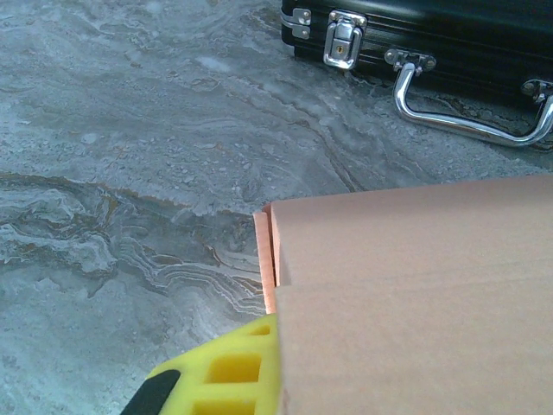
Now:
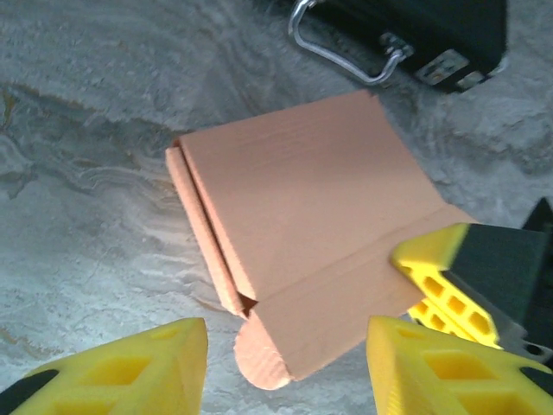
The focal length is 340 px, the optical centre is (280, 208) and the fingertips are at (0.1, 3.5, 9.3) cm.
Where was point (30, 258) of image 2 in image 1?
[88, 367]
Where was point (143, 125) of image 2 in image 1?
[229, 217]
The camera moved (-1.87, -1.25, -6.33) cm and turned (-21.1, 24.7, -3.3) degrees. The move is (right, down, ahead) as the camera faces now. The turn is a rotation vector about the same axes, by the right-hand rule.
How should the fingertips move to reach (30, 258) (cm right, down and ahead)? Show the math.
Same point in image 1: (88, 367)
Lens distortion: small
Without the rotation = (88, 367) rotated by (21.1, -24.7, 3.3) degrees = (-152, 247)
Disparity in x = -152 − 30 = -182 px
Pixels from centre = -152 − 280 = -432 px
Depth = (focal length × move right − pixels from centre × move ahead) ÷ disparity = (340 × (-1.87) − (-432) × (-6.33)) ÷ (-182) = (-635.8 − 2734.56) ÷ (-182) = -3370.36 ÷ (-182) = 18.5 cm
Right of the camera ≈ -13.8 cm
Down from the camera ≈ 2.8 cm
From the fingertips = (right, down, depth) − fingertips = (-13.8, 2.8, 18.5) − (0.1, 3.5, 9.3) = (-13.9, -0.7, 9.2) cm
Would closing now pinch that exact spot? no
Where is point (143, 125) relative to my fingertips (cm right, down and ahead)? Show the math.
Same point in image 1: (229, 217)
Lens distortion: small
Without the rotation = (229, 217) rotated by (21.1, -24.7, 3.3) degrees = (49, 65)
Disparity in x = 49 − 143 = -94 px
Pixels from centre = 49 − 280 = -231 px
Depth = (focal length × move right − pixels from centre × move ahead) ÷ disparity = (340 × (-1.87) − (-231) × (-6.33)) ÷ (-94) = (-635.8 − 1462.23) ÷ (-94) = -2098.03 ÷ (-94) = 22.3 cm
Right of the camera = (x − centre x) × depth ÷ focal length = (143 − 280) × 22.3 ÷ 340 = -9.0 cm
Down from the camera = (y − centre y) × depth ÷ focal length = (125 − 208) × 22.3 ÷ 340 = -5.4 cm
From the fingertips = (right, down, depth) − fingertips = (-9.0, -5.4, 22.3) − (0.1, 3.5, 9.3) = (-9.1, -8.9, 13.0) cm
Would closing now pinch that exact spot? no
